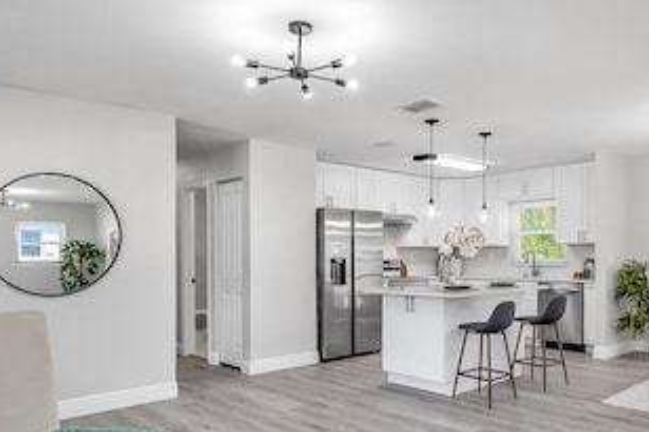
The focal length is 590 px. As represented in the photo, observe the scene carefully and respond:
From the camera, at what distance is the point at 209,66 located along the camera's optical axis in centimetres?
400

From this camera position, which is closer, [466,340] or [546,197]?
[466,340]

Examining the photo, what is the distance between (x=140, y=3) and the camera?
10.1 feet

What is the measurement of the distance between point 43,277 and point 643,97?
192 inches

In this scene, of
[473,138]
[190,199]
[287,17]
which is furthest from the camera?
[190,199]

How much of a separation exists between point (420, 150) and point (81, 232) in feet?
12.3

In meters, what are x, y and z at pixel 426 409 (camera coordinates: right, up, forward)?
(0.84, -1.56, 4.59)

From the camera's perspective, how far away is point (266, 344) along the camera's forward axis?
6281 mm

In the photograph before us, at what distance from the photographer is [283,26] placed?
3.26 meters

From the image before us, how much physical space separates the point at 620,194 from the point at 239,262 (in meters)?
4.74

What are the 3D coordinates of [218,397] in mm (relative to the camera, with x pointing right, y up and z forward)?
(-908, -1607, 5217)

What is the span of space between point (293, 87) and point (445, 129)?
1904 millimetres

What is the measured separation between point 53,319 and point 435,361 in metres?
3.12

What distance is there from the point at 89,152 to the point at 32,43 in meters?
1.37

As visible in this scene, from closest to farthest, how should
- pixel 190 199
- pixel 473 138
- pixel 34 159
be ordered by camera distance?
pixel 34 159 → pixel 473 138 → pixel 190 199

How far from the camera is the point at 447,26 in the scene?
10.5ft

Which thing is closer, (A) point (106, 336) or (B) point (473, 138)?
(A) point (106, 336)

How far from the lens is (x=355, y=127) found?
18.7 ft

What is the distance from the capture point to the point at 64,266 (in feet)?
15.7

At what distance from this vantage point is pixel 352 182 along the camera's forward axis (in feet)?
25.5

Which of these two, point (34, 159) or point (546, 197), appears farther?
point (546, 197)

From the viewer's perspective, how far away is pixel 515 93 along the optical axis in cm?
447

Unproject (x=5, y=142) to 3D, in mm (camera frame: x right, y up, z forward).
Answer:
(-2304, 526, 4602)
